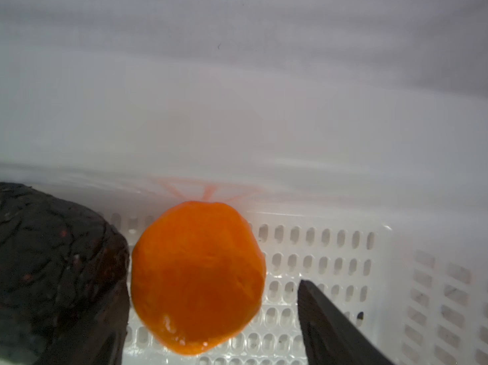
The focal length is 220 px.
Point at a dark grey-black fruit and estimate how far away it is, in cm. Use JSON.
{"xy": [30, 263], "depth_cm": 7.6}
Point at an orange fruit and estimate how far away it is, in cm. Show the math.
Position in the image: (195, 282)
Edges: (134, 306), (258, 245)
Size in pixels = sqrt((258 - 134)^2 + (306 - 245)^2) = 138 px
True size ≈ 5.7 cm
Distance from the camera = focal length * true size / size in pixels = 220 * 5.7 / 138 = 9.1 cm
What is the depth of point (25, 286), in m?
0.074
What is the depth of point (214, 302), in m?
0.088
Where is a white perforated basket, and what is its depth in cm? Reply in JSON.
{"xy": [334, 246], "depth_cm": 13.6}
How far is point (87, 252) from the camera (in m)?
0.083
